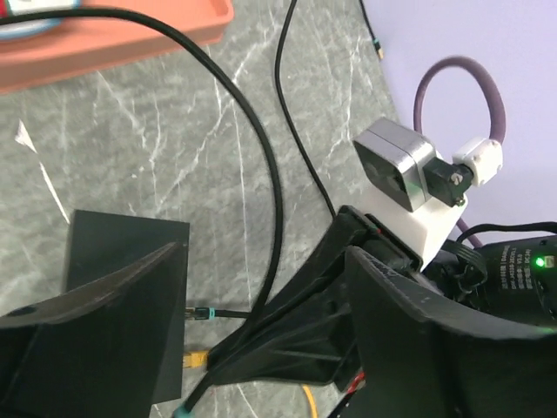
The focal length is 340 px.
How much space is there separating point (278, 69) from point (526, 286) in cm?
39.4

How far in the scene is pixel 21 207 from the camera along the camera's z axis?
26.9 cm

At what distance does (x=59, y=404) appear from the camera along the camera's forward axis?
71 millimetres

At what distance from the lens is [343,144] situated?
0.543m

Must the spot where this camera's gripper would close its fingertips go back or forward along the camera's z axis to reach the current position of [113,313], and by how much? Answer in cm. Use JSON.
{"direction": "back", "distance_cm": 6.1}

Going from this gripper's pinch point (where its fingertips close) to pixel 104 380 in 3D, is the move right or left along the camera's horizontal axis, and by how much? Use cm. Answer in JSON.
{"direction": "left", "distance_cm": 3.7}

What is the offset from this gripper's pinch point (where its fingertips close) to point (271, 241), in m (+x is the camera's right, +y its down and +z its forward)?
(-0.001, 0.020, 0.272)

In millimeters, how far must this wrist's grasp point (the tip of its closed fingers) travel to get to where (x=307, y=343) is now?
79

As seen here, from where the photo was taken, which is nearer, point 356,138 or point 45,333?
point 45,333

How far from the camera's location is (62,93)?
11.83 inches

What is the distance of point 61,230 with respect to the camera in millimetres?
284

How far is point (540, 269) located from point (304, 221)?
295 millimetres

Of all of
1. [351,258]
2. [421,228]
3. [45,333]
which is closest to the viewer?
[45,333]

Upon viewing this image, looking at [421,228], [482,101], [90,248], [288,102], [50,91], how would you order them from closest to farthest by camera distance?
1. [421,228]
2. [90,248]
3. [50,91]
4. [288,102]
5. [482,101]

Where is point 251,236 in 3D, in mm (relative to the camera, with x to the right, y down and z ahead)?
(-30, 30, 404)

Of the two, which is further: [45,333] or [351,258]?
[351,258]

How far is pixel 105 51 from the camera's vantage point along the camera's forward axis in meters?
0.305

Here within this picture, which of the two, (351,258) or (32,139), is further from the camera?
(32,139)

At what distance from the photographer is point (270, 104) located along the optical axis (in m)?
0.457

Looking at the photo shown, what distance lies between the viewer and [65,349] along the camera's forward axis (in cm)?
6.8

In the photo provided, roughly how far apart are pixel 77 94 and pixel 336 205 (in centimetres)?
35.1

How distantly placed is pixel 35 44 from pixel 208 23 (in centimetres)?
17.0

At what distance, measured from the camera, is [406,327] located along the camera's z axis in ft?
0.257

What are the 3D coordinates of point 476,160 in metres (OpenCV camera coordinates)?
(0.094, -0.024, 0.160)

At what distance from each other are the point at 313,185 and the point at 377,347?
39.1 centimetres

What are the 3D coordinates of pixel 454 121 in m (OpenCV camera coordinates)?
(0.338, -0.171, 0.645)

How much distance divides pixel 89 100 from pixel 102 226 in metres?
0.124
